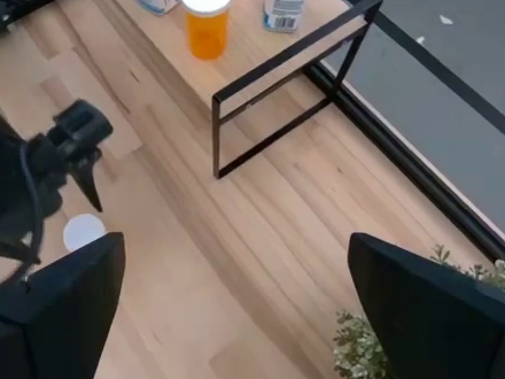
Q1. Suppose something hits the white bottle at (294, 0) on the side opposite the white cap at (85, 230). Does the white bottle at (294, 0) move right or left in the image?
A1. left

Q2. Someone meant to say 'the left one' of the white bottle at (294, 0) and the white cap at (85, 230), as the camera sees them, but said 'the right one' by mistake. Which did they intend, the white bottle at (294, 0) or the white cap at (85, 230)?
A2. the white cap

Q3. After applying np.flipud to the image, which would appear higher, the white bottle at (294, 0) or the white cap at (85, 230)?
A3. the white cap

